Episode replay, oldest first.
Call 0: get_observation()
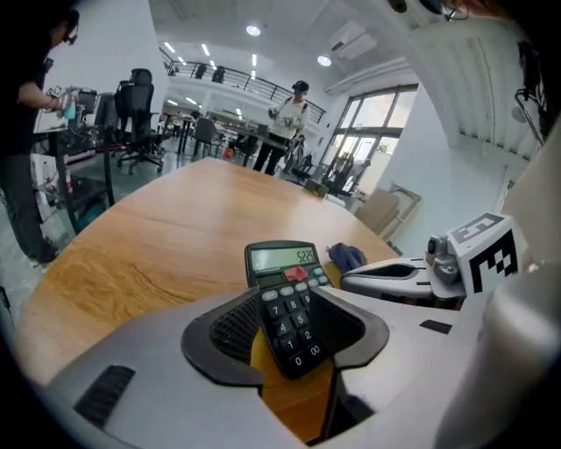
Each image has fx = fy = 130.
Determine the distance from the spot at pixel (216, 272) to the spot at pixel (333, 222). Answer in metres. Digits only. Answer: 0.48
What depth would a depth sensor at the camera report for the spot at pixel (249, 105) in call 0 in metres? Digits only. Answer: 4.54
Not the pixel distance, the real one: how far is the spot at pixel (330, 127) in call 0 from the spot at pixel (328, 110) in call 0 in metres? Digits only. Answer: 0.92
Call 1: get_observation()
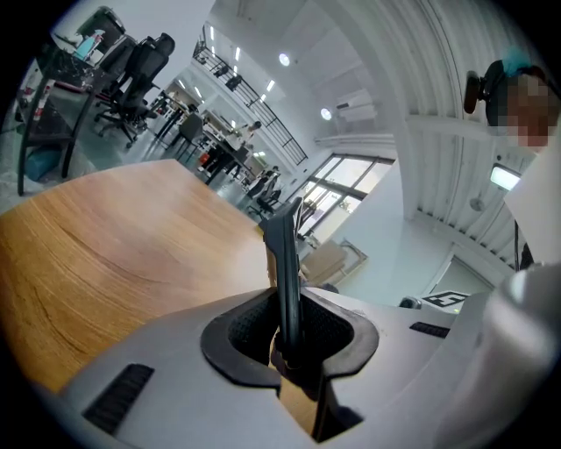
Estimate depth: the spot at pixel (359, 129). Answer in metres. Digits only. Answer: 4.36
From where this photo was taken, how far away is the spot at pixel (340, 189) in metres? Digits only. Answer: 4.41
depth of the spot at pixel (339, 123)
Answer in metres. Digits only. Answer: 4.85
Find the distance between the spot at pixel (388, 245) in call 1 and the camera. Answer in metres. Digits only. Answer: 2.26
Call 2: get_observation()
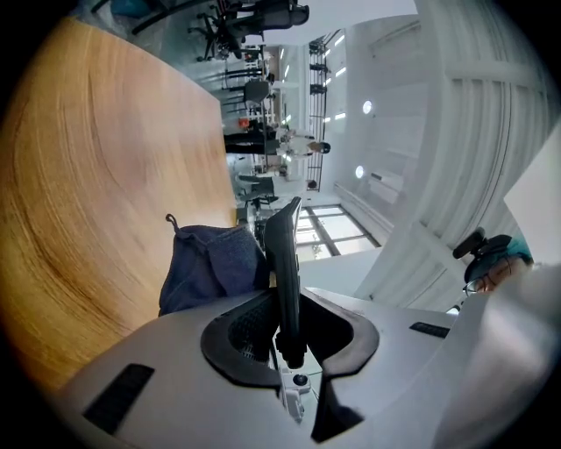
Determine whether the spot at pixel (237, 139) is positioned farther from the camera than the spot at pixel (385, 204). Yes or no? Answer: No
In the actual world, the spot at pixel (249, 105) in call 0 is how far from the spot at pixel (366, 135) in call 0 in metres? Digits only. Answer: 4.86
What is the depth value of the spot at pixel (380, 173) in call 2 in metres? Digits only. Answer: 4.43
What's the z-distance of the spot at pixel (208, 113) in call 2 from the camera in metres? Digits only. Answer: 0.44
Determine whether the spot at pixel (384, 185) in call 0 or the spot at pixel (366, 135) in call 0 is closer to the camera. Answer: spot at pixel (384, 185) in call 0
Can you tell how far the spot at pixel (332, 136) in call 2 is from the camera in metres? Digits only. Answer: 5.56
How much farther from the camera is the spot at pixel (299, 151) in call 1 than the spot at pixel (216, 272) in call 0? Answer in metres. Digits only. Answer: 6.08
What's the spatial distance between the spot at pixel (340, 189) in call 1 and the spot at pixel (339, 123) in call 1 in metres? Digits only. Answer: 3.33
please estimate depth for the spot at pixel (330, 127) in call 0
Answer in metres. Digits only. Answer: 4.96
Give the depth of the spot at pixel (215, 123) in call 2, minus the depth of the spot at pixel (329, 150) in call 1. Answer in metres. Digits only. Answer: -5.53
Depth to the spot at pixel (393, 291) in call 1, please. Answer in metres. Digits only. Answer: 1.78
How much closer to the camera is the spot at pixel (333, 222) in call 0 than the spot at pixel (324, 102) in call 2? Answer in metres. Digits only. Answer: 4.17
